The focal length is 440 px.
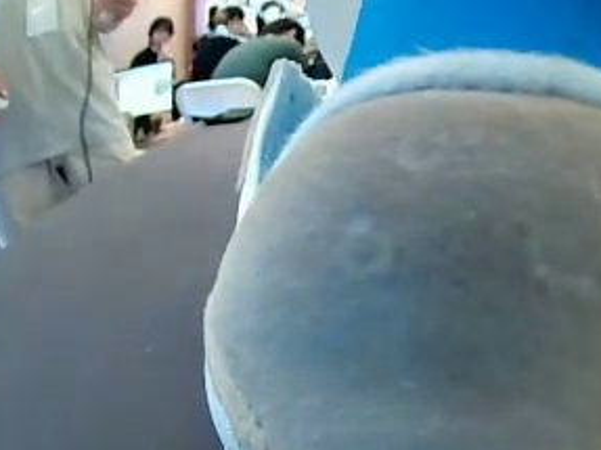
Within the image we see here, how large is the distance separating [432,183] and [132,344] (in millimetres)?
201

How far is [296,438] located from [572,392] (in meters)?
0.033

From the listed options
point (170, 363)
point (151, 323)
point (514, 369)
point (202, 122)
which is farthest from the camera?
point (202, 122)

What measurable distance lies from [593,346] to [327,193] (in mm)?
35

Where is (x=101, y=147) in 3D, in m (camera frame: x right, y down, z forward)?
(-0.422, -0.174, 0.850)

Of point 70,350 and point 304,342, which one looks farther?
point 70,350

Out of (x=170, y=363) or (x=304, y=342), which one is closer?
(x=304, y=342)

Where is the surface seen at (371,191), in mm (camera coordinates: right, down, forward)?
(8, -4, 49)

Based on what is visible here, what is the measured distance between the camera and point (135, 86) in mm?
2487

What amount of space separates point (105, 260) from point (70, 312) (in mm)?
67

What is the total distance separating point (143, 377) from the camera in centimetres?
18.5

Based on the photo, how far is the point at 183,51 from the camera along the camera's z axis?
4182 millimetres

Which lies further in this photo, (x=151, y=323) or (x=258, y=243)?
(x=151, y=323)

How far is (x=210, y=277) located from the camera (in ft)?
0.863

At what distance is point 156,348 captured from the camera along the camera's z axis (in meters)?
0.204

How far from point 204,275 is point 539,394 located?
0.799 feet

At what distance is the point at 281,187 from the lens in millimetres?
56

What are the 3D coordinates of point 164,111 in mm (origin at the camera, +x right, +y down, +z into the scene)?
(-821, -669, 2453)

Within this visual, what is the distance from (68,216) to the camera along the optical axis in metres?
0.420

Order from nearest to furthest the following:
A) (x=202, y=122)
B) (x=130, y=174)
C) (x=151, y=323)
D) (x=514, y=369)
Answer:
(x=514, y=369) → (x=151, y=323) → (x=130, y=174) → (x=202, y=122)

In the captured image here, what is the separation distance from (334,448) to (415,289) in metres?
0.021

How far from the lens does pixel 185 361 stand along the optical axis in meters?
0.193

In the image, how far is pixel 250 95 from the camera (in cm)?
164.9
